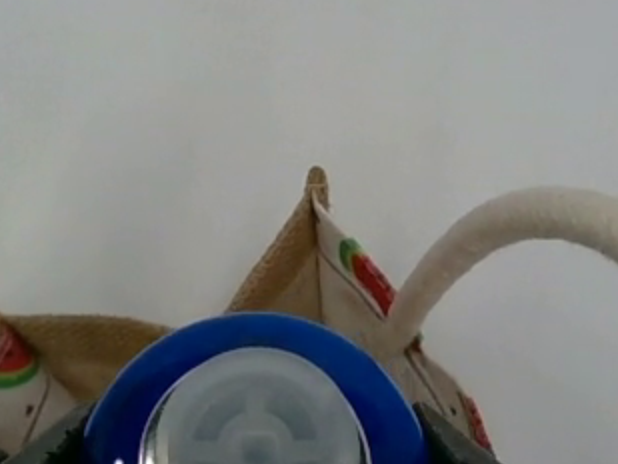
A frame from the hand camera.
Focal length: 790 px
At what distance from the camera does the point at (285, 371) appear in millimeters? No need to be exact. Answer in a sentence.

From the viewpoint of this photo, the point at (285, 371) is 108mm away.

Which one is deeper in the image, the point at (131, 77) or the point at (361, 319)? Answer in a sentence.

As for the point at (361, 319) and the point at (131, 77), the farther away is the point at (131, 77).

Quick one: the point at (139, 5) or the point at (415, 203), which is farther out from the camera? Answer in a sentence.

For the point at (415, 203) versus the point at (139, 5), the deeper object is the point at (139, 5).

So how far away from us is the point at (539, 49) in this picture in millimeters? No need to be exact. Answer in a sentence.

The camera is separated from the point at (539, 49) by 485mm.

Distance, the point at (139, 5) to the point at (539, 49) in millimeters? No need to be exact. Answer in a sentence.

Measured point to point, the point at (139, 5) and the point at (539, 49) are 245mm apart.

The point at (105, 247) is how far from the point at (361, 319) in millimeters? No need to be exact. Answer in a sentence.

In the real scene, the point at (361, 319) and the point at (105, 247) are separated by 200mm, point to point.

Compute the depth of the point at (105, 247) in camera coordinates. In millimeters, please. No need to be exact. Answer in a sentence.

The point at (105, 247) appears at a camera distance of 413mm.

